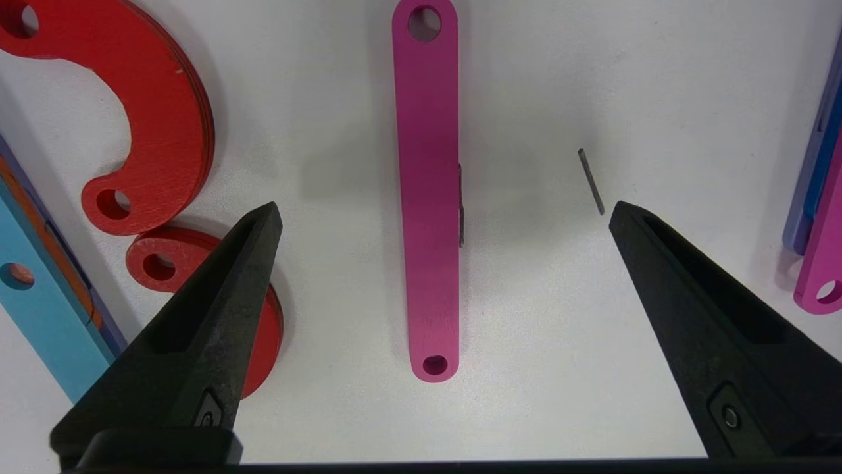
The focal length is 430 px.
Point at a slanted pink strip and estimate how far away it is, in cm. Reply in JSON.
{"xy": [427, 191], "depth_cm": 12.7}
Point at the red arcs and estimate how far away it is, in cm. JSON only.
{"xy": [165, 112], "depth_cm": 11.6}
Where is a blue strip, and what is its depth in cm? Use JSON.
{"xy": [33, 297], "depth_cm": 13.1}
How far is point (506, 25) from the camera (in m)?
0.120
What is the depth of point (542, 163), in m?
0.136
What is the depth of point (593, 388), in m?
0.173
